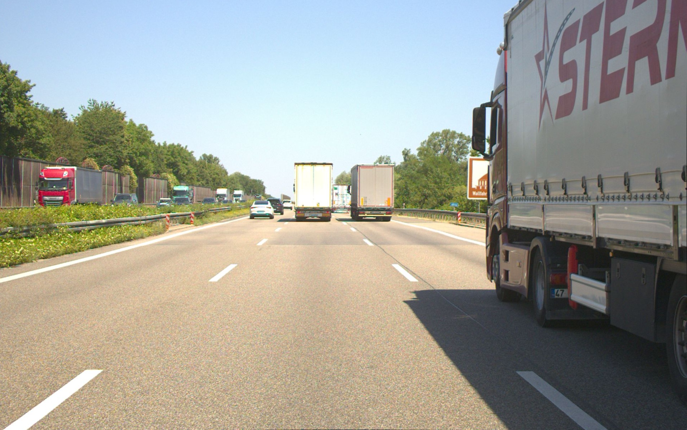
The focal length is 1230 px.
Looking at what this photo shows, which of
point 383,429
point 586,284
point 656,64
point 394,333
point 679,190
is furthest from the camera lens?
point 394,333

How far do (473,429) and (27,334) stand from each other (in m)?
7.17

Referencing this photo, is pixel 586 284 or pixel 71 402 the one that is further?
pixel 586 284

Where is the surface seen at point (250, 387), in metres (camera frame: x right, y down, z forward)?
(-0.74, 1.43, 10.01)

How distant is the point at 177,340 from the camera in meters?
13.1

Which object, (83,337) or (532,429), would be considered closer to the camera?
(532,429)

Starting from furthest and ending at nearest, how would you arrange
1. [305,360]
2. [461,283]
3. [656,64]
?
[461,283] → [305,360] → [656,64]

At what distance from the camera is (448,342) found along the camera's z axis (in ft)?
43.0

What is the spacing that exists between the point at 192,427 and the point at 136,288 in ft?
41.2

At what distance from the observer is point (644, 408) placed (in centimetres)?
896

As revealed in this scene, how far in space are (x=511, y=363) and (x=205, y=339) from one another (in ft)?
11.4

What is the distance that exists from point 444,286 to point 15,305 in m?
7.40

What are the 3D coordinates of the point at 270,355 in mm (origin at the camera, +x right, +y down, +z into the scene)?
(-691, 1399, 11961)

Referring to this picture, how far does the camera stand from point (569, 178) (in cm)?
1294

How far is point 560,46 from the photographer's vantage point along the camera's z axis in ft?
44.5

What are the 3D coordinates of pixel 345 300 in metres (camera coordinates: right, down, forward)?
(0.06, 1.33, 18.33)

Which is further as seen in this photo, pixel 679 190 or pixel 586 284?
pixel 586 284

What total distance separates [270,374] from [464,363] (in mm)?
1989

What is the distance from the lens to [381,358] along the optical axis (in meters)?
11.8

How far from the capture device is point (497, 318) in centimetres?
1569

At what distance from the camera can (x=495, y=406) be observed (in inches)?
359

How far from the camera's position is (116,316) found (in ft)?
52.1

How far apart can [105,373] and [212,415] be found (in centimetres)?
227
